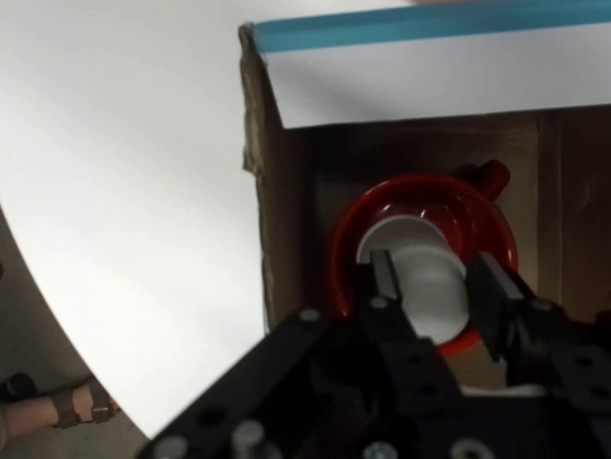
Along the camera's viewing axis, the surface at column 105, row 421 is 109.9 cm out.
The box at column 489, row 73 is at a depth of 14.0 cm.
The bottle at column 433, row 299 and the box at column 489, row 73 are 7.6 cm apart.
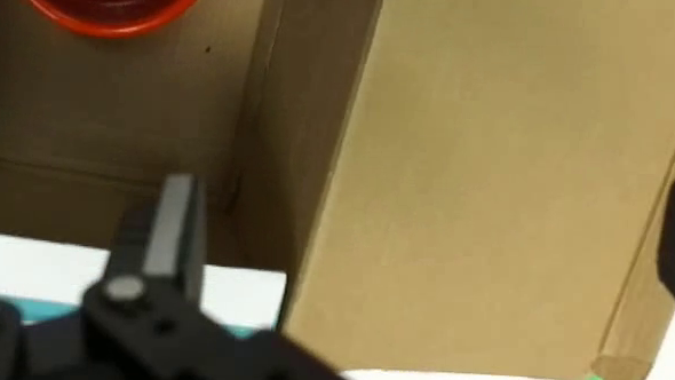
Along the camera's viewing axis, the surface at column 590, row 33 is 28.8 cm out.
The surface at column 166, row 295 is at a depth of 11.4 cm.
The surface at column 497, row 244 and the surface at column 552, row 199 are 2.5 cm apart.
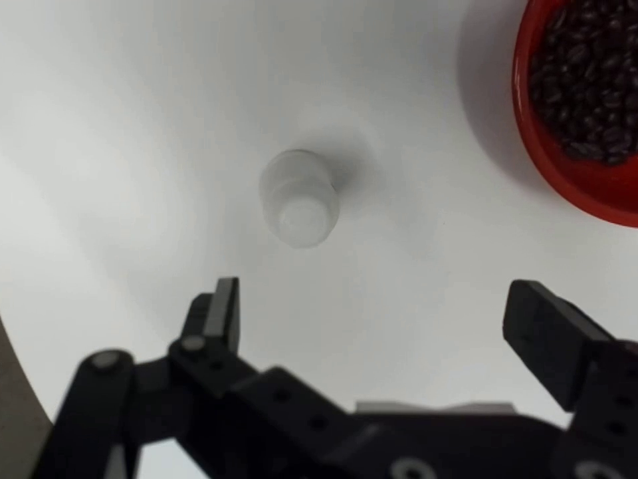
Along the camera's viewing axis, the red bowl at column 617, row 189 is 27.7 cm out.
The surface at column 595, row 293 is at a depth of 32.9 cm.
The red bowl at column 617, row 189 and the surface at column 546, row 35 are 9.1 cm apart.
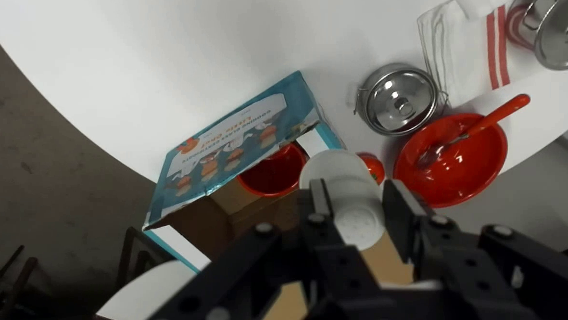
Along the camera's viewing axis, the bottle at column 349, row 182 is 17.3 cm out.
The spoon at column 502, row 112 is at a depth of 44.4 cm.
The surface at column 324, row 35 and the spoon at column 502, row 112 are 24.5 cm apart.
